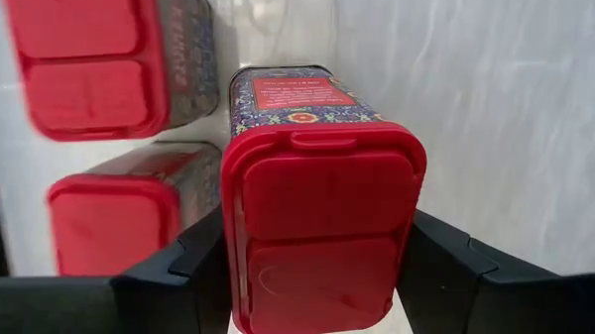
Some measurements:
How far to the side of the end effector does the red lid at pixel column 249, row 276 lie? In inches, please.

left 0.7 in

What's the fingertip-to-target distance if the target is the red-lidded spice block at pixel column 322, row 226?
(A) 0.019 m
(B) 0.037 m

B

